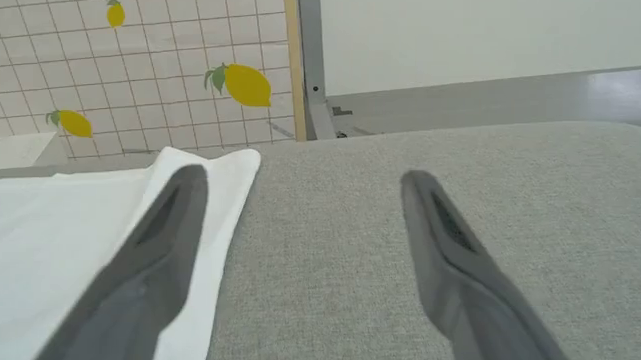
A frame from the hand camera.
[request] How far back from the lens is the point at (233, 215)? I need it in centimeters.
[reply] Maybe 31.4 cm.
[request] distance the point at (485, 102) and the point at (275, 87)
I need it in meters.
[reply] They're about 0.544 m apart.
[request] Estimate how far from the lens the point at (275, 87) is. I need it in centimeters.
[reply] Looks like 89.0 cm.
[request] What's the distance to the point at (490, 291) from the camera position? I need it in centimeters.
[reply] Approximately 8.3 cm.
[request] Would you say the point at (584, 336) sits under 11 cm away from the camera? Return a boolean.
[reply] false
